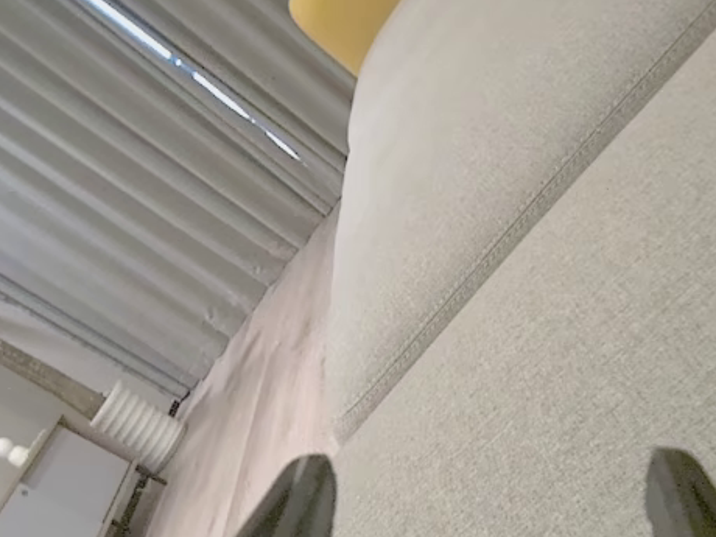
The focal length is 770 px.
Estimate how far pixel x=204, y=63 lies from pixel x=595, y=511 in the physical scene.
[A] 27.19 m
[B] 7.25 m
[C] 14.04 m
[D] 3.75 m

D

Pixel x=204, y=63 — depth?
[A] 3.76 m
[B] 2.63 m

A

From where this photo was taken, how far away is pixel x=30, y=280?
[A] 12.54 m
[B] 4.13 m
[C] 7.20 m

B

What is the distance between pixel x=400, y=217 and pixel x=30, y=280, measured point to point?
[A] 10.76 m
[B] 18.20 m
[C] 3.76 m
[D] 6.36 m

C

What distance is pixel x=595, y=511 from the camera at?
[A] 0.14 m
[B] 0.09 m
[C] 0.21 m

C

